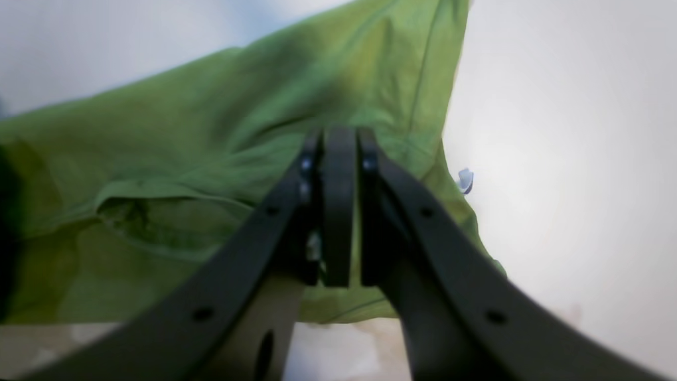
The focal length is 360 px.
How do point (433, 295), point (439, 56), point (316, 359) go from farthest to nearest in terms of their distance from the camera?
1. point (316, 359)
2. point (439, 56)
3. point (433, 295)

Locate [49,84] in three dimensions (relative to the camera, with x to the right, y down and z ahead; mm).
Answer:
(-195, -72, 248)

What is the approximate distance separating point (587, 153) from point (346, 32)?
0.471 ft

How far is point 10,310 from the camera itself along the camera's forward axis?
0.817 feet

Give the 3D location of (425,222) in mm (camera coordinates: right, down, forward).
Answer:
(19, 7, 79)

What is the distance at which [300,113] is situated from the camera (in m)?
0.188

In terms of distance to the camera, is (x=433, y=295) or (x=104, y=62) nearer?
(x=433, y=295)

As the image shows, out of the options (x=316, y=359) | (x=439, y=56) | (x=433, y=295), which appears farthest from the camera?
(x=316, y=359)

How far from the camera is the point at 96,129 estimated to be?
0.694 feet

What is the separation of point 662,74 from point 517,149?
78 millimetres

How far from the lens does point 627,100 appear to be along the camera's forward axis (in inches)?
7.23

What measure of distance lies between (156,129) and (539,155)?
21.4 centimetres

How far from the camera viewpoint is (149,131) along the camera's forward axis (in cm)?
20.7

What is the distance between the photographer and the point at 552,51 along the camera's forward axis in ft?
0.608

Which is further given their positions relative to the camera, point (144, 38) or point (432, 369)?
point (144, 38)

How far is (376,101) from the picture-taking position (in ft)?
0.599

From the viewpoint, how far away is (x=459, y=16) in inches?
7.06

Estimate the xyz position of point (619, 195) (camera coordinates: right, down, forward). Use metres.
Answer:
(0.153, 0.003, 0.193)

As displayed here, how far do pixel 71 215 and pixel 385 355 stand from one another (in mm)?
215

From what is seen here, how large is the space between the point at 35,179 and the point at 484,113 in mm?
271

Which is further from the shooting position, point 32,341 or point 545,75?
point 32,341

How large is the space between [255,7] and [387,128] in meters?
0.108

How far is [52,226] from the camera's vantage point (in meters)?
0.228
